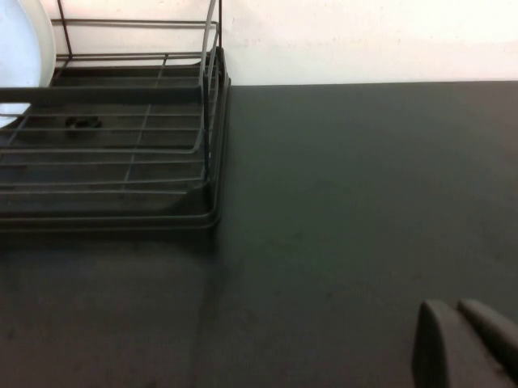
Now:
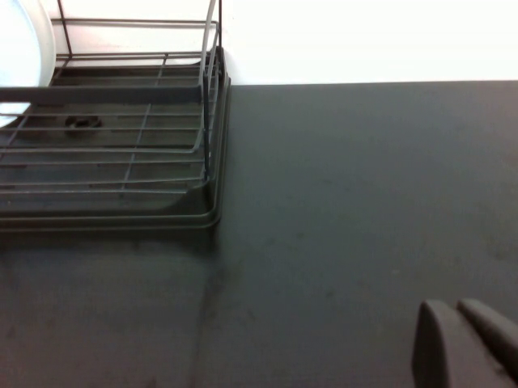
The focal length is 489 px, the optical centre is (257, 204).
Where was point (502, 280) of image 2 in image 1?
[503, 281]
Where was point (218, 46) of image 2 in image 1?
[219, 46]
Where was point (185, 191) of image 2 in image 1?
[185, 192]
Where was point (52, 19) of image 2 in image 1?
[52, 20]
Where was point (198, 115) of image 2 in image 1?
[198, 115]
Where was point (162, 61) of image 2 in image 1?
[162, 62]
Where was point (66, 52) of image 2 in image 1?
[66, 52]
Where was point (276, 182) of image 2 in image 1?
[276, 182]
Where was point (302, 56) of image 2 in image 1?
[302, 56]
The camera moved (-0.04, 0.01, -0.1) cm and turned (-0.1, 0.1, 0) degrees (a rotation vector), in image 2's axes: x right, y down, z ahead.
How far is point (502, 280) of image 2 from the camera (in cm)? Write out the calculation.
Match in image 1: (503, 281)
Lens distortion: small
Corrected for the turn = (503, 281) rotated by (0.1, -0.1, 0) degrees = (502, 280)
Disparity in x = 502 - 502 = 0 px, too small to triangulate
Depth by eye ≈ 38.3 cm
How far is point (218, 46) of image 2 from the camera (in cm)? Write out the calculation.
Match in image 1: (219, 46)
Lens distortion: small
Corrected for the turn = (219, 46) rotated by (0.1, -0.1, 0) degrees = (218, 45)
Disparity in y = 45 - 46 = -1 px, too small to triangulate
Depth by eye ≈ 61.2 cm
